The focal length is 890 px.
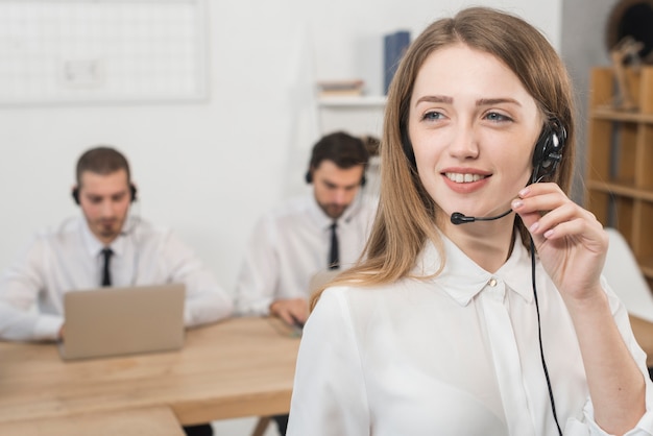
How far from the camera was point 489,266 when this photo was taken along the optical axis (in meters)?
1.36

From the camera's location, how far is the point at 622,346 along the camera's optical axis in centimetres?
128

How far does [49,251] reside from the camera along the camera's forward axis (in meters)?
3.15

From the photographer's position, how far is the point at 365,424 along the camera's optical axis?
4.05 ft

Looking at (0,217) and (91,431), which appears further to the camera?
(0,217)

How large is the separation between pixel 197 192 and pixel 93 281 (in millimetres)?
880

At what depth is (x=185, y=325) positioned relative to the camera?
279 cm

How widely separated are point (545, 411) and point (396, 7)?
3089mm

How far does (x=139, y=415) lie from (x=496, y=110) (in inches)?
47.1

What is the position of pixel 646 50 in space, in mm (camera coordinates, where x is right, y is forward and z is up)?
(1742, 4859, 912)

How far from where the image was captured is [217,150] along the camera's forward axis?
13.0ft

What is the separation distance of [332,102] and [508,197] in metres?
2.83

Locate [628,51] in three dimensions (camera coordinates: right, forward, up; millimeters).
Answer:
(1545, 4562, 851)

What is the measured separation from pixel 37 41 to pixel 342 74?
135 cm

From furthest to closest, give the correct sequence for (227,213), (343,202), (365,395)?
(227,213) > (343,202) > (365,395)

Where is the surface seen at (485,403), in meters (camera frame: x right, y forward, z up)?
(0.22, 1.25, -0.26)

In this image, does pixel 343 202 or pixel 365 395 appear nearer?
pixel 365 395

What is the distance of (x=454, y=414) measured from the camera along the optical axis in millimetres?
1215

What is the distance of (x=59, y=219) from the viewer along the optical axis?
3.79 metres

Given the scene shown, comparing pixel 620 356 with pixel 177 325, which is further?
pixel 177 325

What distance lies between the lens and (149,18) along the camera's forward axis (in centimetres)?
384

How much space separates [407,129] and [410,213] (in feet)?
0.41

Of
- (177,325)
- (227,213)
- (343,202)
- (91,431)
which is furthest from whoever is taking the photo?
(227,213)
